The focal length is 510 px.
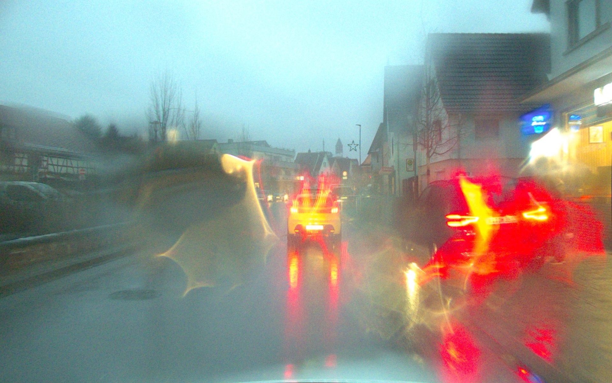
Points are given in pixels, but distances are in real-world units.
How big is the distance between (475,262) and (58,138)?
167 feet

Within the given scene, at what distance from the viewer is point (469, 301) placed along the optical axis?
7217 mm

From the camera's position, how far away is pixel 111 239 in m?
13.0

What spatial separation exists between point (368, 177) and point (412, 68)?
2159 inches

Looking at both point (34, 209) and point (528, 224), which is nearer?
point (528, 224)

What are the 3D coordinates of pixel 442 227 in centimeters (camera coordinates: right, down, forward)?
(219, 61, 856)

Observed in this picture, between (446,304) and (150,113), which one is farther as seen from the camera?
(150,113)

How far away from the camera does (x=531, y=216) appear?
8.34m

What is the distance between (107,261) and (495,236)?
7.90 m

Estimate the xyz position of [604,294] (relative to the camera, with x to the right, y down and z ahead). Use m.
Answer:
(4.11, 1.41, 7.21)

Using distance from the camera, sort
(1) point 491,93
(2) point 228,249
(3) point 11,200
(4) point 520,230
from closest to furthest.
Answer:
(4) point 520,230
(3) point 11,200
(2) point 228,249
(1) point 491,93

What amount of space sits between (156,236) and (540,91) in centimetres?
1162

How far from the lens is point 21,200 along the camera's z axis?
10348 mm

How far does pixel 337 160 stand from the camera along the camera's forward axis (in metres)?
68.8

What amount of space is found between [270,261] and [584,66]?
751 centimetres

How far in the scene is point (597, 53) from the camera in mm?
11840

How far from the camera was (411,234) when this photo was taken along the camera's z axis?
38.4 ft

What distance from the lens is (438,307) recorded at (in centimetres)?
700

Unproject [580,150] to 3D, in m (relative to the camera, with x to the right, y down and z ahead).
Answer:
(6.77, -0.90, 12.95)

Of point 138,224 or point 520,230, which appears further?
point 138,224

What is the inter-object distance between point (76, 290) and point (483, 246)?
21.0 feet

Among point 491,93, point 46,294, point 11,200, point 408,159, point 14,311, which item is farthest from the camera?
point 408,159

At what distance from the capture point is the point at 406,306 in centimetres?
709
